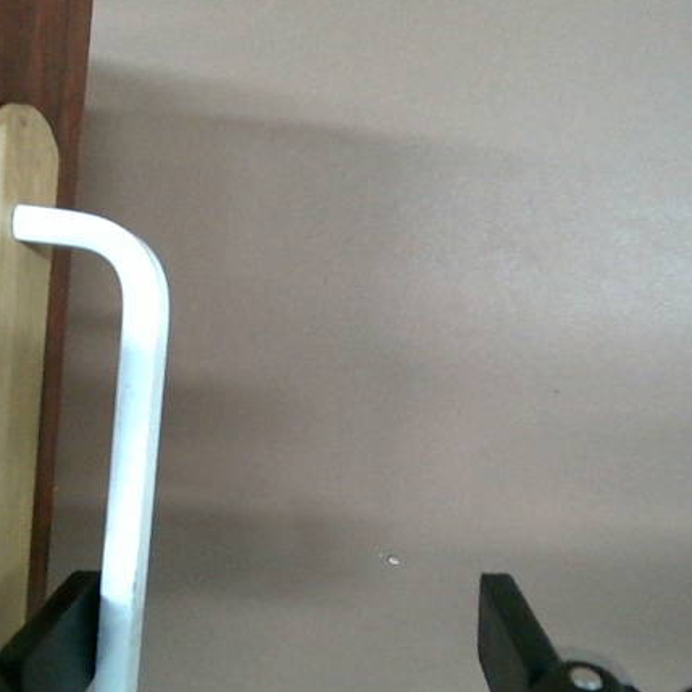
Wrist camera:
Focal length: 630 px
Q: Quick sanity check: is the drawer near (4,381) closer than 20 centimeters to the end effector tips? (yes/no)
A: yes
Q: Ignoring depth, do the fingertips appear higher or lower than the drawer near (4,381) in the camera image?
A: lower
